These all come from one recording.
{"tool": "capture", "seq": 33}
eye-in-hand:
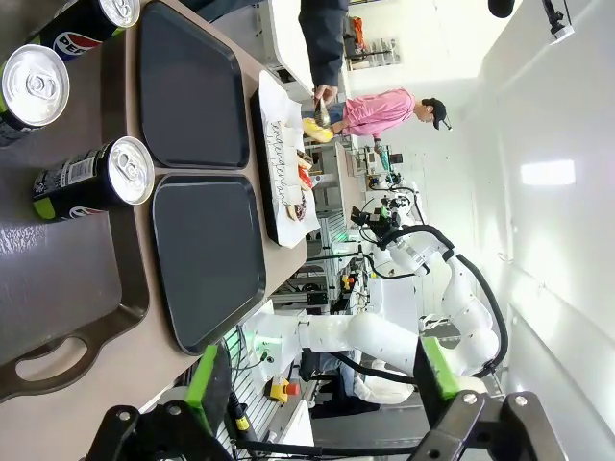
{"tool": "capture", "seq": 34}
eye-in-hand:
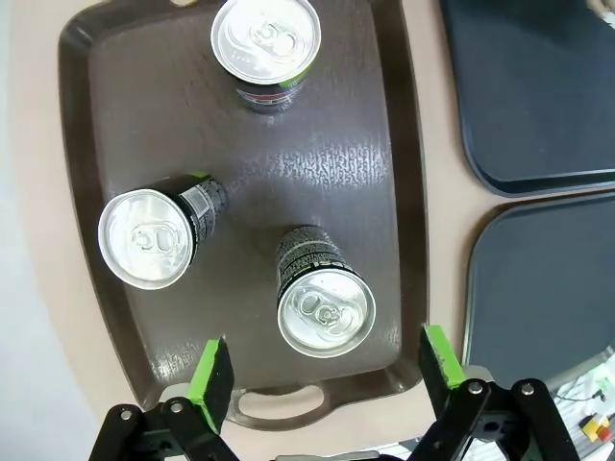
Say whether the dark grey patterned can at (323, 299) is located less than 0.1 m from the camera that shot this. no
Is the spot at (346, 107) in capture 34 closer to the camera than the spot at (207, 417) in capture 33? no
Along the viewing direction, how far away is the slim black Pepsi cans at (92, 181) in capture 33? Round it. around 0.2 m
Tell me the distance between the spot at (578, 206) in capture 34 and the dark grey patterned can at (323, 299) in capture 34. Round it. around 0.3 m
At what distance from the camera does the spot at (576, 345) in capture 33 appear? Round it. around 2.4 m
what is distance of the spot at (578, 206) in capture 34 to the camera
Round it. around 0.3 m
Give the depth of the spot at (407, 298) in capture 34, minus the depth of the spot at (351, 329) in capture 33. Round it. -0.7 m
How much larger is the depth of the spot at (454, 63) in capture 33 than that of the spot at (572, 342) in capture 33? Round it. around 1.9 m
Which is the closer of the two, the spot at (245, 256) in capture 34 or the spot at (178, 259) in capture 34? the spot at (178, 259) in capture 34
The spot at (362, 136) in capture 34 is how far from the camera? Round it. around 0.3 m
